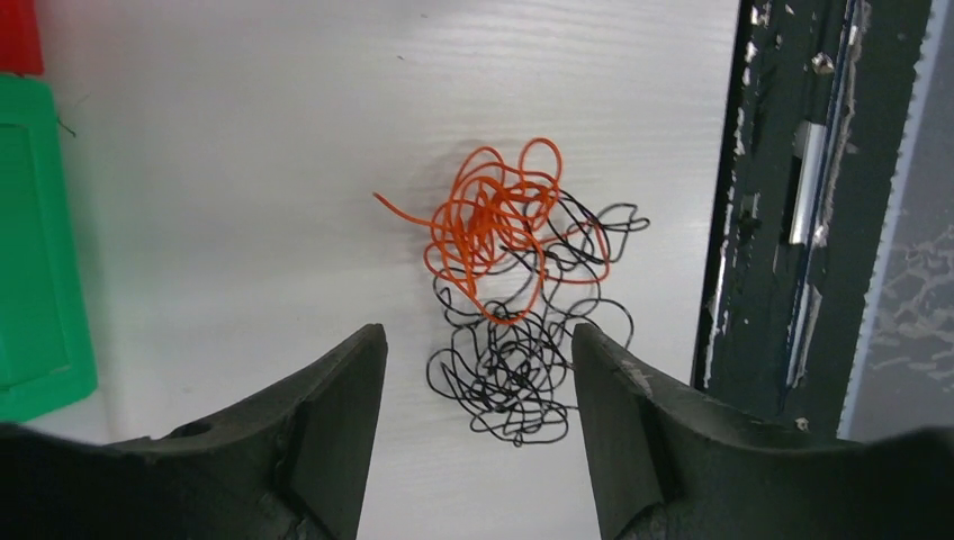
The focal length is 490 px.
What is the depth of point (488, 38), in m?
0.222
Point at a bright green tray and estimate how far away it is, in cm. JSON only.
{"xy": [47, 366], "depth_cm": 17.7}
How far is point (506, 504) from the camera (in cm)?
29.7
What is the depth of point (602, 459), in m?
0.109
